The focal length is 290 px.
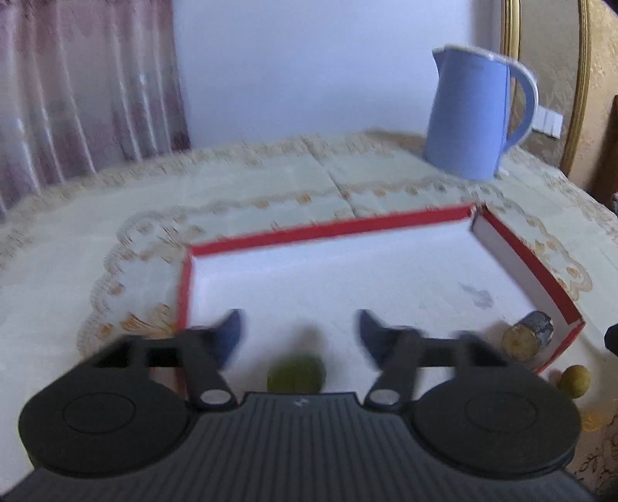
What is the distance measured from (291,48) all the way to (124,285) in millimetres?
990

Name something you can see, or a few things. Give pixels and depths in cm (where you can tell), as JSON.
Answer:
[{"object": "green fruit", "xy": [296, 374]}, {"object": "small yellow-green fruit", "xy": [574, 381]}, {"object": "blue kettle", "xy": [472, 115], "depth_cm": 37.4}, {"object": "tabletop", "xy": [58, 309], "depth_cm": 20.9}, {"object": "red-edged box", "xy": [325, 231], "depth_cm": 26.0}]

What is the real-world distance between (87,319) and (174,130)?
44.61 inches

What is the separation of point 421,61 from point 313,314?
3.286ft

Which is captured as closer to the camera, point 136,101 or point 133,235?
point 133,235

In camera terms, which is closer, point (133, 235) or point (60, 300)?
point (60, 300)

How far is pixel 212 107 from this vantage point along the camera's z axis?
3.464 ft

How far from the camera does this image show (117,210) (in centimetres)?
35.1

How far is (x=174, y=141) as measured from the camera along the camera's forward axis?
1136 millimetres

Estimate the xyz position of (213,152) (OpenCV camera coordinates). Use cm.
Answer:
(-16.0, -16.9, 48.9)

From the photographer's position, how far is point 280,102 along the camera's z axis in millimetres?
1011

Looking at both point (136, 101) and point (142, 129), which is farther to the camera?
point (142, 129)

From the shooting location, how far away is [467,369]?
0.065 metres

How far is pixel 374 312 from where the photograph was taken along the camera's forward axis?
218 mm

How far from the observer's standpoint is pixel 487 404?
49 mm

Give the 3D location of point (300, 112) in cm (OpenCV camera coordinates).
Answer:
(-0.4, -51.0, 102.4)

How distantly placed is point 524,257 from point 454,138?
267 millimetres

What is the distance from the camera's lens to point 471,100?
363 mm
